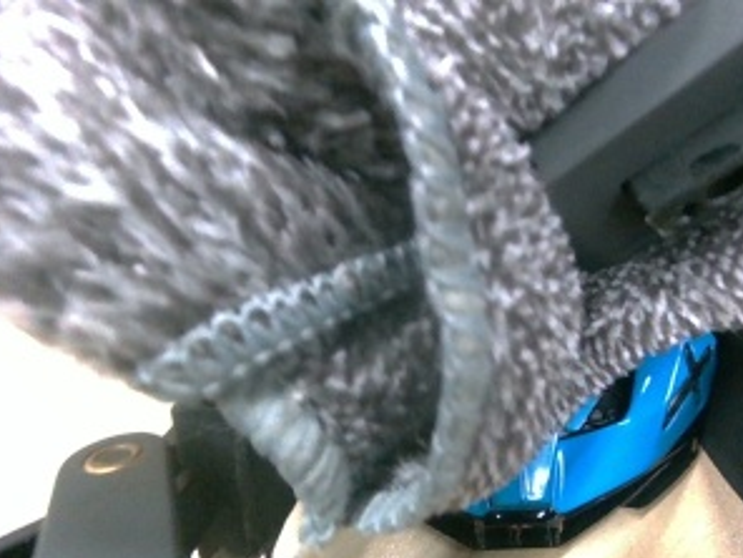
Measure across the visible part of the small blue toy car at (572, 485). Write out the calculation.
Physical span ≈ 4.5 cm
Opposite edges: (494, 547), (711, 379)
Span in the image = sqrt((711 - 494)^2 + (547 - 379)^2) = 274 px
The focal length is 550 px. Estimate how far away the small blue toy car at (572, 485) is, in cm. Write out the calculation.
Distance = focal length * physical span / span in the image = 550 * 4.5 / 274 = 9.0 cm
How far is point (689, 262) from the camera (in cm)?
6.4
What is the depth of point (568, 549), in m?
0.094
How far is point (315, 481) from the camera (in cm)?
4.4
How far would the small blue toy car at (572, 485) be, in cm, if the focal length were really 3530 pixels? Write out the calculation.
Distance = focal length * physical span / span in the image = 3530 * 4.5 / 274 = 58.0 cm
